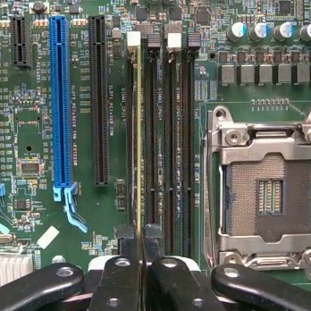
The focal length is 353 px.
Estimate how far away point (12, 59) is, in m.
0.191
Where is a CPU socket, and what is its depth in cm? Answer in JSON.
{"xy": [271, 195], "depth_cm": 19.9}
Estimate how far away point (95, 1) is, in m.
0.192
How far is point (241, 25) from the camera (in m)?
0.188
